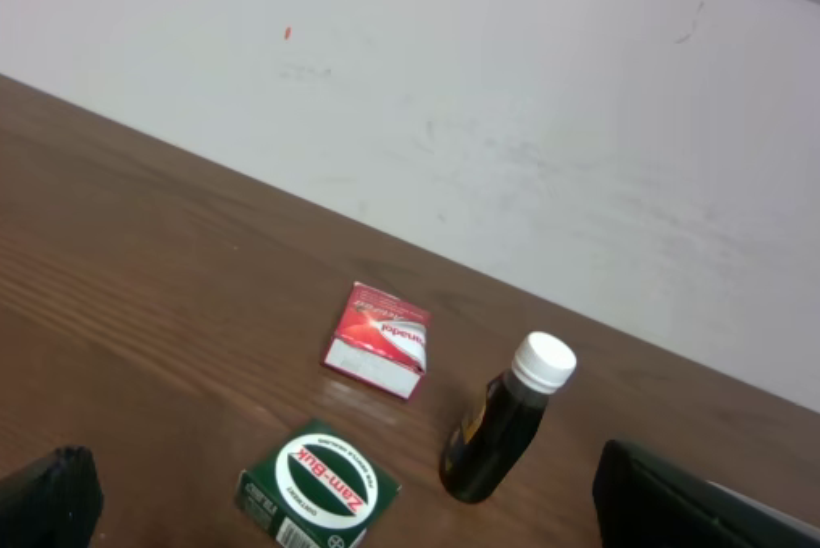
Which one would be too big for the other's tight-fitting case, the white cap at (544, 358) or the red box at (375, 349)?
The red box
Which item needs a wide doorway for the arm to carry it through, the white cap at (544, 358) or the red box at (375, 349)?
The red box
